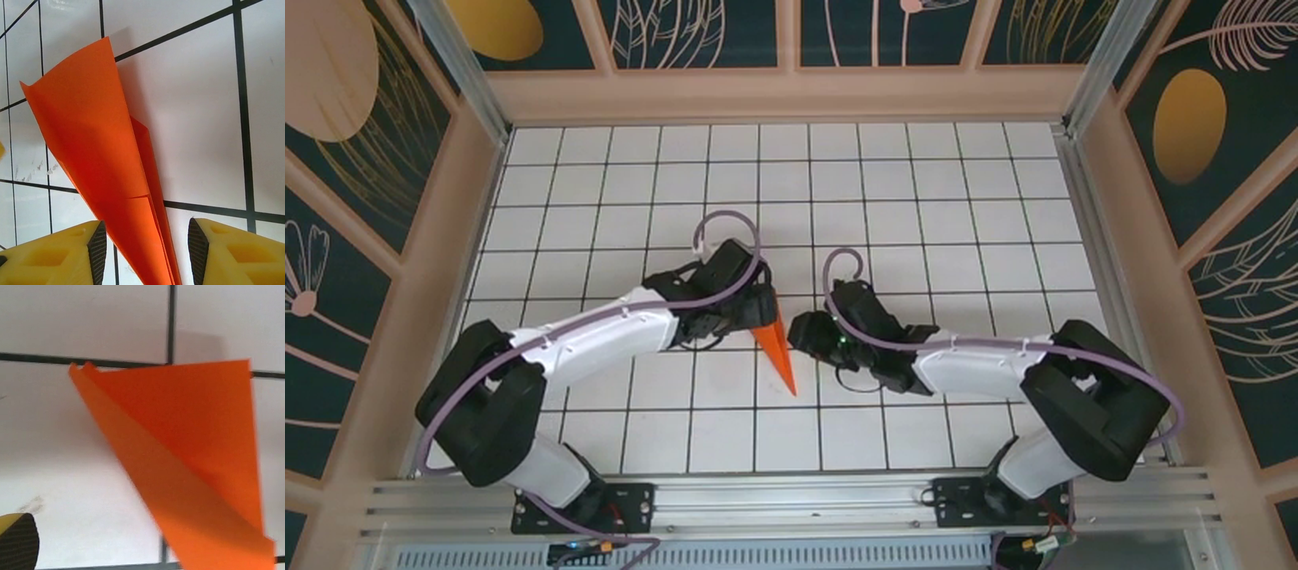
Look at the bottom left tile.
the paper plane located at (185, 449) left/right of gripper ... right
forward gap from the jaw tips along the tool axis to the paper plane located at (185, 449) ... 7.0 centimeters
